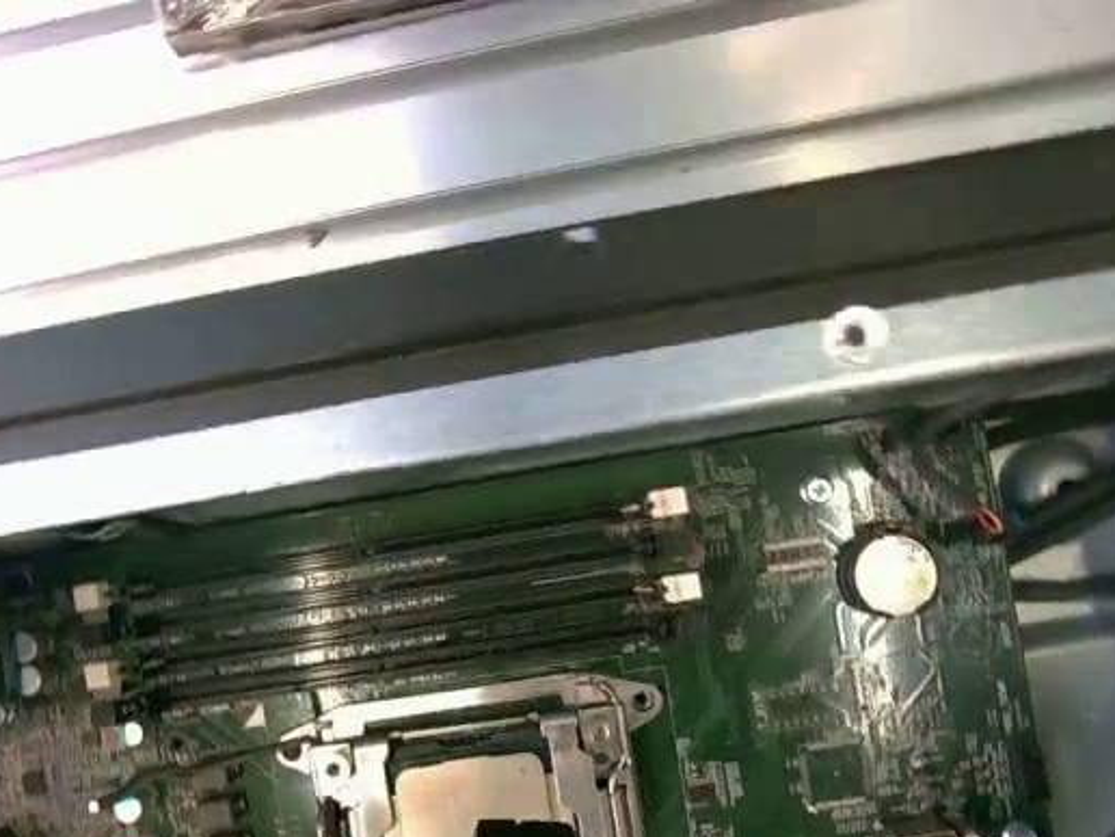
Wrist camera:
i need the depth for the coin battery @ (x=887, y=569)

21.4 cm.

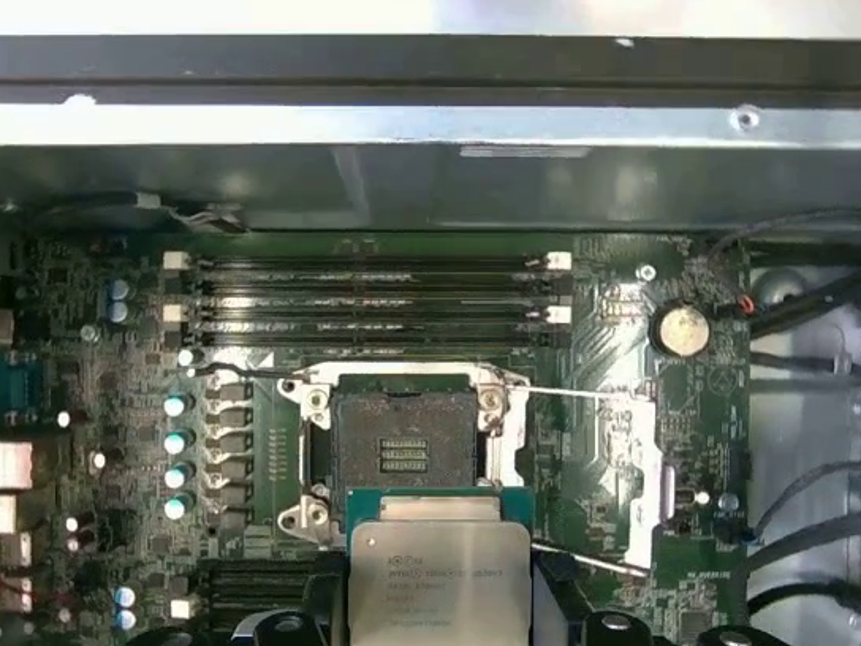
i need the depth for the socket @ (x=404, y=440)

25.6 cm.

